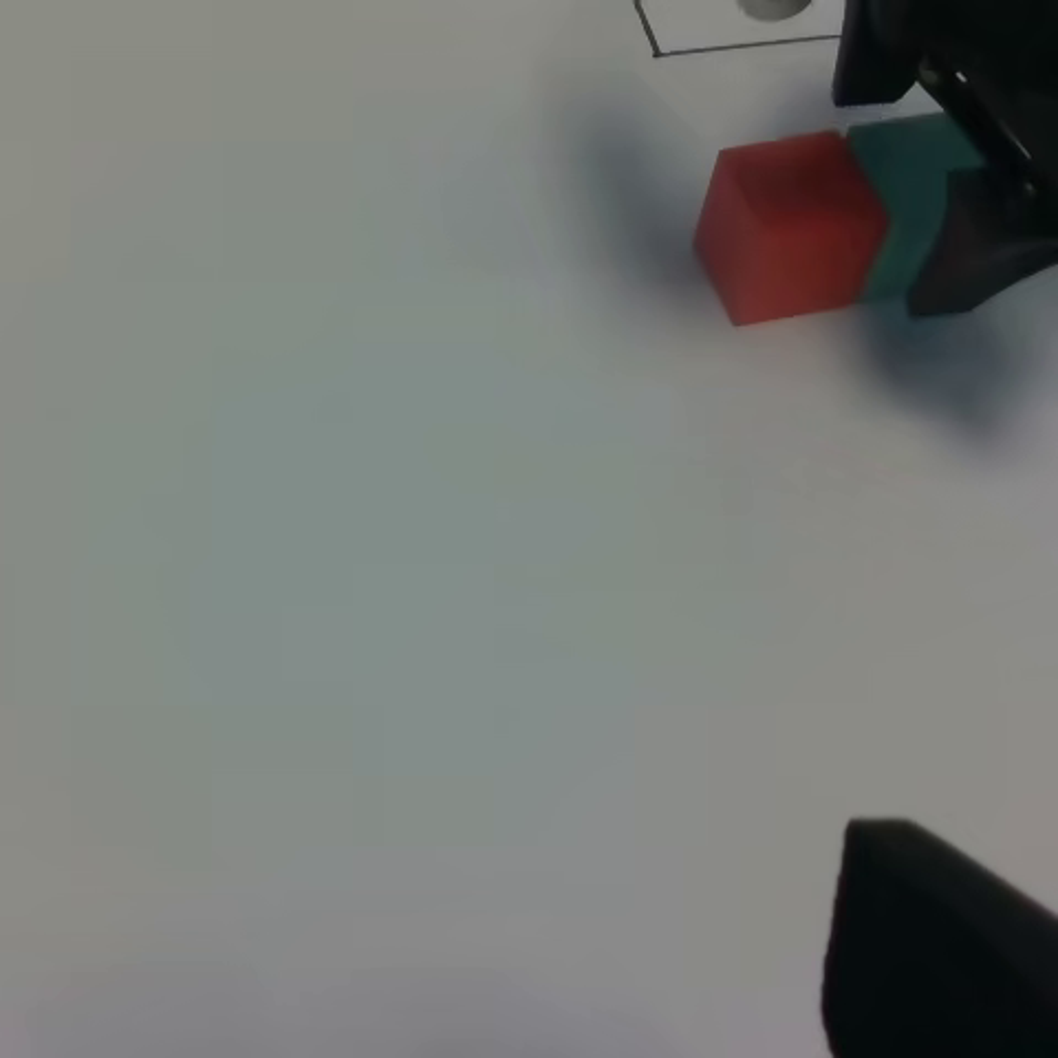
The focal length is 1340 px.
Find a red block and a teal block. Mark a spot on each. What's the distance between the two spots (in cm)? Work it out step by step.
Red block: at (790, 232), depth ~ 38.9 cm
Teal block: at (909, 155), depth ~ 39.8 cm
Offset in the image plane ~ 4.5 cm
Depth offset = 39.8 - 38.9 = 0.9 cm
Total distance = sqrt(offset in the image plane**2 + depth offset**2) = sqrt(4.5**2 + 0.9**2) = 4.6 cm
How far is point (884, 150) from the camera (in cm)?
39.9
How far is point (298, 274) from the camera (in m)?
0.432
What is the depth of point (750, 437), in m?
0.393
